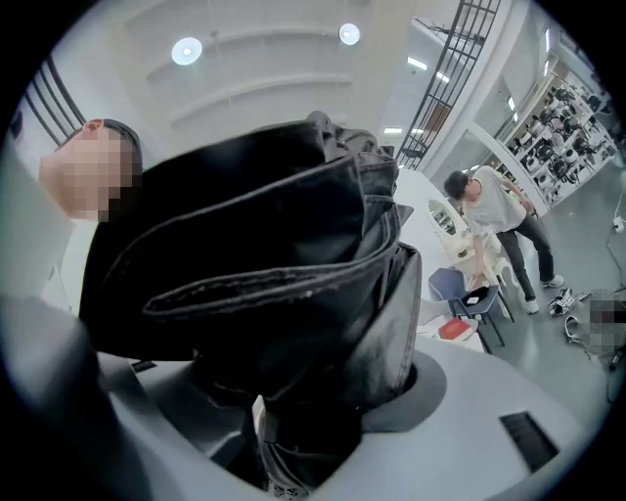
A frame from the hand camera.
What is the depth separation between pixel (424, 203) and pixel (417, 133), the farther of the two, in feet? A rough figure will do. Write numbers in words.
four feet

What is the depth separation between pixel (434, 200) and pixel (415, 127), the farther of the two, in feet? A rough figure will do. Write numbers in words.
four feet

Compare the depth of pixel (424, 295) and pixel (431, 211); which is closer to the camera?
pixel (424, 295)

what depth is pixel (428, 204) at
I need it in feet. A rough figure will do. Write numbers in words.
five feet

